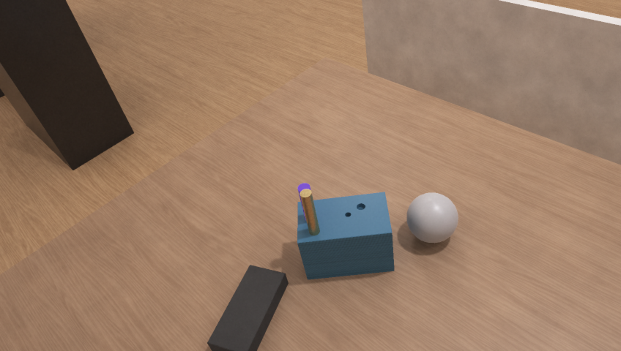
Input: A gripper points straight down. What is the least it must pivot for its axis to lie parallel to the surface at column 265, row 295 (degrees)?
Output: roughly 90°
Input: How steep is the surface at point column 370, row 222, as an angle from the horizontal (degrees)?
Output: roughly 0°
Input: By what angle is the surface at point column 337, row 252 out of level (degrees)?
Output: roughly 90°
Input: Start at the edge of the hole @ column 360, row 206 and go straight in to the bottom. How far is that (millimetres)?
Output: roughly 6 mm
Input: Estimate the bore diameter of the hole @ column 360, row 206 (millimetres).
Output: roughly 11 mm
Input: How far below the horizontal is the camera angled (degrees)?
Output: roughly 43°
